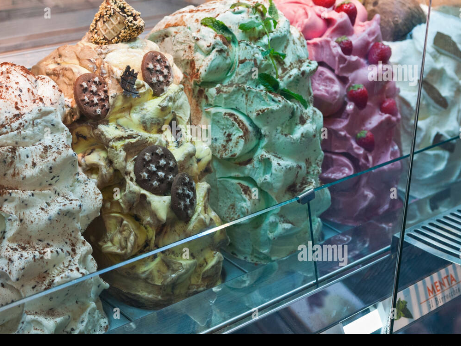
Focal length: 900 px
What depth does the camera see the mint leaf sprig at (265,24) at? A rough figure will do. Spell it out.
one hundred ten centimetres

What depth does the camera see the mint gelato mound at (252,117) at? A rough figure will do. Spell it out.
one hundred eight centimetres

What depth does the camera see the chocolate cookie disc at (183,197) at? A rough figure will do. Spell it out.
ninety-nine centimetres

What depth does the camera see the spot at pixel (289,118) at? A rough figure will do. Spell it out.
one hundred eleven centimetres

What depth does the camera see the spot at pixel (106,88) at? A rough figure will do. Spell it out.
ninety-nine centimetres

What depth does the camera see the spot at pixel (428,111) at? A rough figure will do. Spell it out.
one hundred twenty-six centimetres

